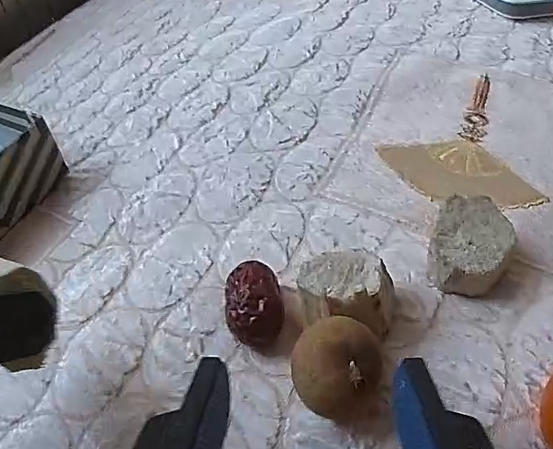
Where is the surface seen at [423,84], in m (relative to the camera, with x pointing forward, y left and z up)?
(0.249, -0.076, 0.074)

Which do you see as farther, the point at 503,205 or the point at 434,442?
the point at 503,205

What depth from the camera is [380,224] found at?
0.612 feet

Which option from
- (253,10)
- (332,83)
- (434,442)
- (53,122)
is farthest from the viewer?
(253,10)

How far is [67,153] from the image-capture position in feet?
0.858

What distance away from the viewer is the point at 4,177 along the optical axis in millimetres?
210

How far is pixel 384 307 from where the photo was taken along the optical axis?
0.485 ft

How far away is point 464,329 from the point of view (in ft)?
0.488

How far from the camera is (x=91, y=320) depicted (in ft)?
0.579

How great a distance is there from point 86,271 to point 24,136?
2.95 inches

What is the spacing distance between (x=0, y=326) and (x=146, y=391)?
5.5cm

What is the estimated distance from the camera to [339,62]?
0.277 m

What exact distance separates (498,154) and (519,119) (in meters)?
0.032

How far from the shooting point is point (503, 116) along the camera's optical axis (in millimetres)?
222

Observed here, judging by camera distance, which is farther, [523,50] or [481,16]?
[481,16]

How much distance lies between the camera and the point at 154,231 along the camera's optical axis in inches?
8.08

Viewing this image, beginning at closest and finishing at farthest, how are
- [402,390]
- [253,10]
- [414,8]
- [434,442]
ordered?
[434,442] < [402,390] < [414,8] < [253,10]

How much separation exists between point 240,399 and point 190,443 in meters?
0.064

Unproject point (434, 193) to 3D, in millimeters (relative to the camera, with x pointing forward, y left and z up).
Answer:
(193, -63, 13)

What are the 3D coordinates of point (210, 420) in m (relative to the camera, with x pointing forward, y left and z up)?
(0.095, 0.013, -0.039)

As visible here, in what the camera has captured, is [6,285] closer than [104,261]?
Yes

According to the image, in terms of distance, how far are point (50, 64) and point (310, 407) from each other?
0.360 metres

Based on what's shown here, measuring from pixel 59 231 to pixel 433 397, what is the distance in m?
0.180
